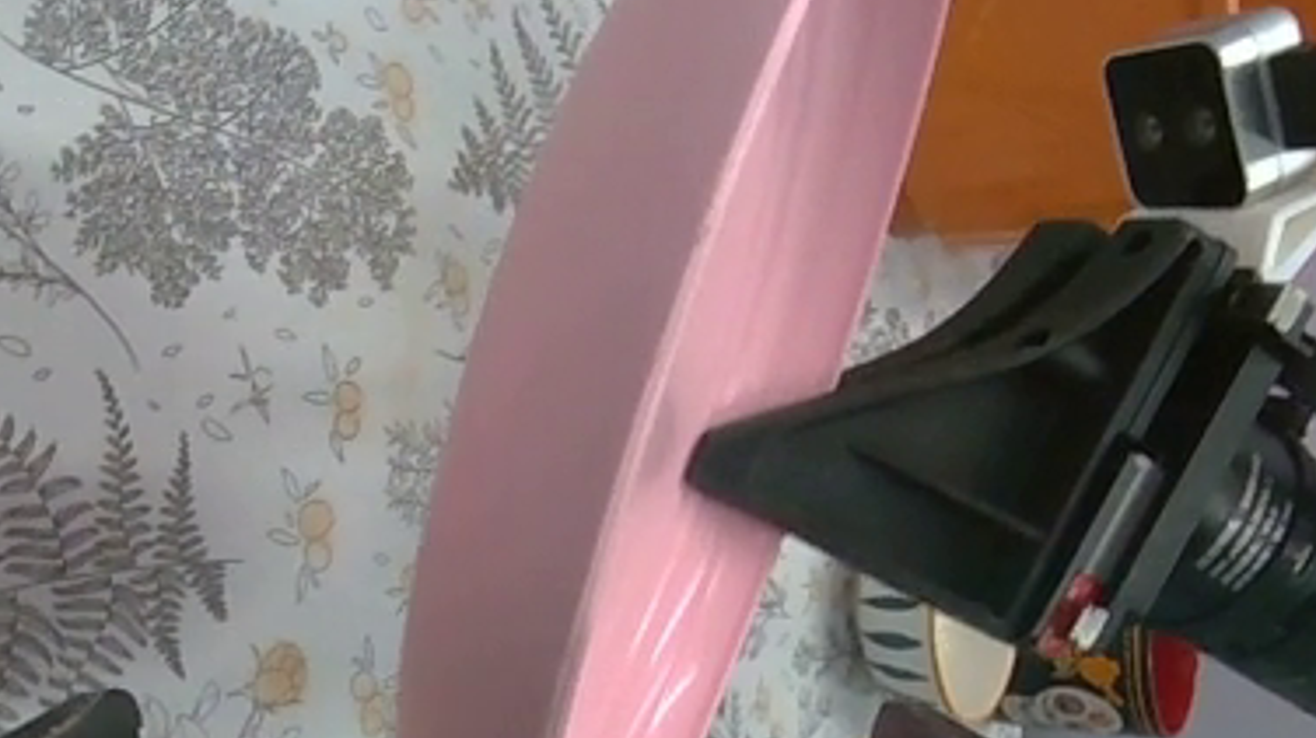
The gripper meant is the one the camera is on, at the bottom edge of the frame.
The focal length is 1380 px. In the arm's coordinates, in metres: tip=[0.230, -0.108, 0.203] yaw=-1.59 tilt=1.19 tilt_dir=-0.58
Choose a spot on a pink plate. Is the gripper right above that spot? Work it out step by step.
Pink plate: at (677, 285)
Going straight down, the gripper lands at: (436, 719)
Error right in the picture ≈ -0.010 m (measured parallel to the ground, though from here the point appears right of the landing spot)
Error up in the picture ≈ 0.042 m
Picture right, in the arm's axes = (cos(yaw), sin(yaw)) = (cos(-1.59), sin(-1.59)) = (-0.019, -1.000)
Picture up, in the arm's axes = (-sin(yaw), cos(yaw)) = (1.000, -0.019)
Move = error right × picture right + error up × picture up = -0.010 × (-0.019, -1.000) + 0.042 × (1.000, -0.019) = (0.042, 0.009) m
Target = tip + move = (0.230, -0.108) + (0.042, 0.009) = (0.272, -0.099) m
Length of the move = √(0.042² + 0.009²) = 0.043 m
Lined up (within 0.02 m)? 0.043 ≥ 0.02, so no
